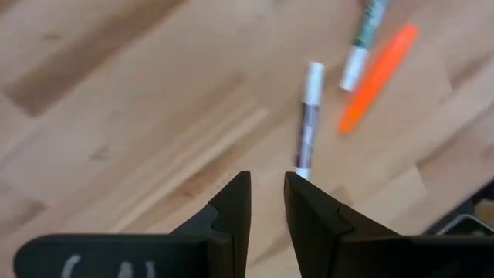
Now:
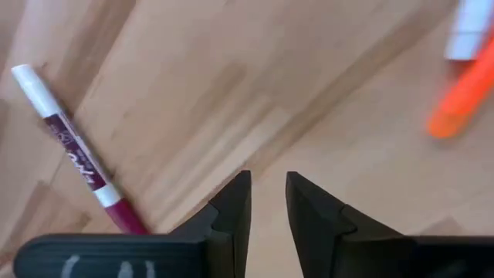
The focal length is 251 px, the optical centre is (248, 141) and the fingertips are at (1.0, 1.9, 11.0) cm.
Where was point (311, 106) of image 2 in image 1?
[285, 108]
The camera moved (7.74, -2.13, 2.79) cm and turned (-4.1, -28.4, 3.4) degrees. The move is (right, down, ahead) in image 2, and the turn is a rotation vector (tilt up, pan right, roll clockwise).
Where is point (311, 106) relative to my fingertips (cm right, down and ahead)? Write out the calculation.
Same point in image 1: (285, 108)
Lens distortion: small
With the camera's turn undone = (285, 108) rotated by (4.1, 28.4, -3.4) degrees = (434, 72)
Parallax in x = 434 − 311 = 123 px
Pixels from centre = 434 − 248 = 186 px
Depth = (focal length × move right − pixels from centre × move ahead) ÷ parallax = (251 × 7.74 − 186 × 2.79) ÷ 123 = (1942.74 − 518.94) ÷ 123 = 1423.8 ÷ 123 = 11.6 cm
Right of the camera = (x − centre x) × depth ÷ focal length = (311 − 248) × 11.6 ÷ 251 = 2.9 cm
Down from the camera = (y − centre y) × depth ÷ focal length = (106 − 141) × 11.6 ÷ 251 = -1.6 cm
From the fingertips = (right, down, depth) − fingertips = (2.9, -1.6, 11.6) − (1.0, 1.9, 11.0) = (1.9, -3.5, 0.6) cm
Between the fingers? no
